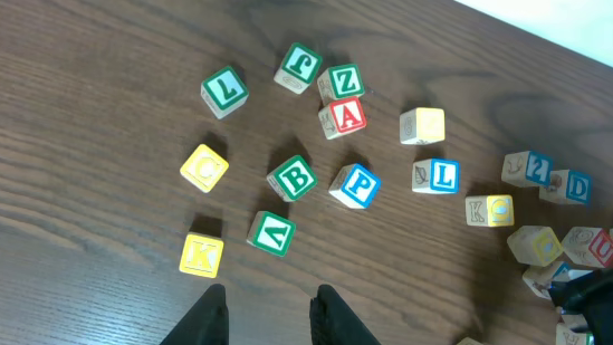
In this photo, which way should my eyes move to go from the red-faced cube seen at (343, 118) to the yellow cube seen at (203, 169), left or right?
Left.
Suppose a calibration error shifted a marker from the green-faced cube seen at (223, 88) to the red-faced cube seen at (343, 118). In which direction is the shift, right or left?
Right.
